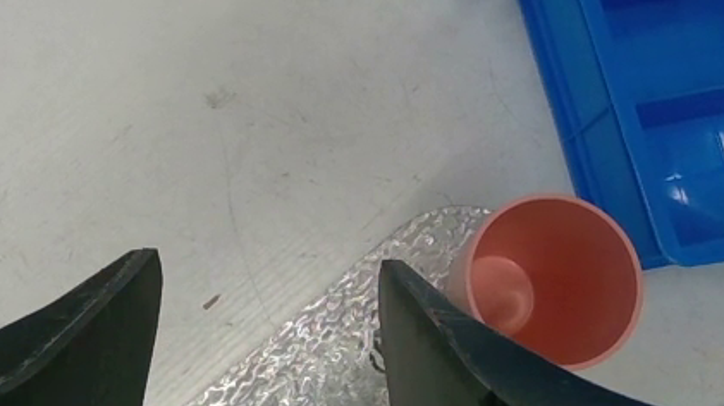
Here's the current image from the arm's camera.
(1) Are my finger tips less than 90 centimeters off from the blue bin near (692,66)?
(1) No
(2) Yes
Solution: (2)
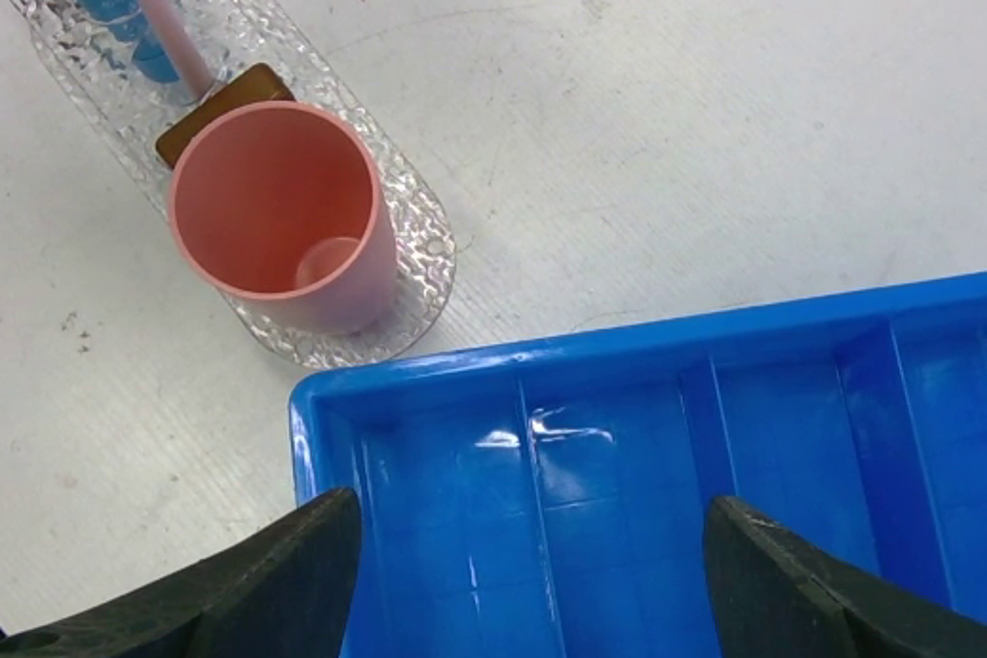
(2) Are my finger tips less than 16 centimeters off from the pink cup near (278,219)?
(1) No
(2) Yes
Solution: (1)
